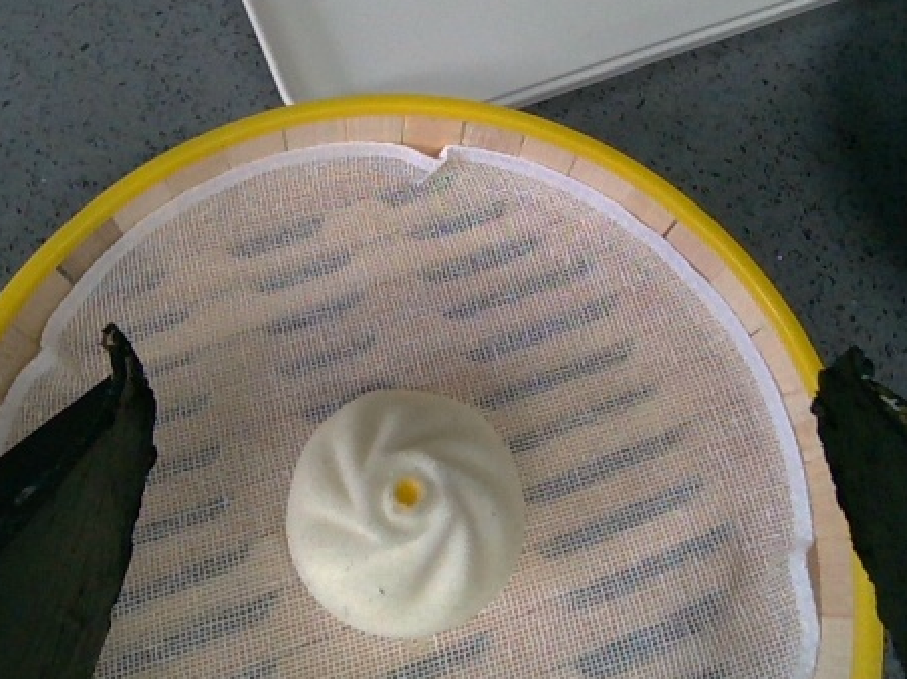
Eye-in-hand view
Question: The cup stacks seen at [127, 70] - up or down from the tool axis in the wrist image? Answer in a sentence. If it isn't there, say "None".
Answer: None

